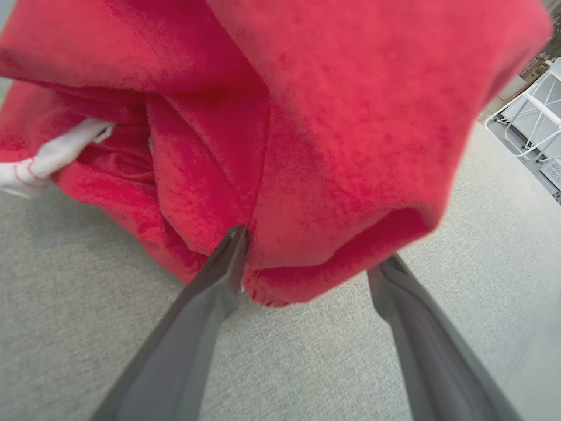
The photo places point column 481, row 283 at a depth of 10.4 inches.
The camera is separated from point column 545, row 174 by 92.0 inches.
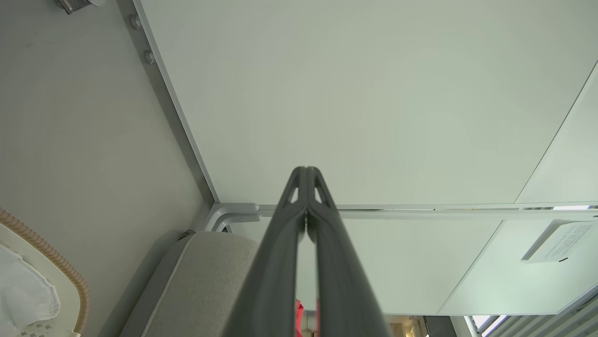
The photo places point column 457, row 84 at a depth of 23.2 inches.
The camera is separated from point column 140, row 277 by 24.8 inches.
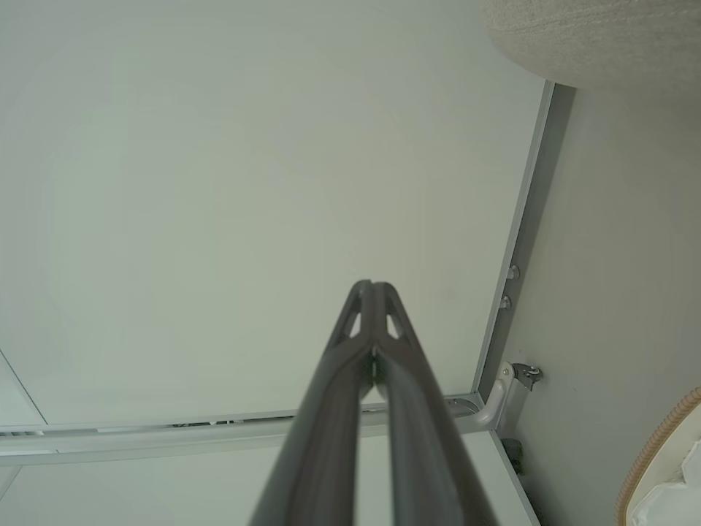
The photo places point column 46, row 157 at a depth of 25.2 inches.
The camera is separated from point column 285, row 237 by 30.5 inches.
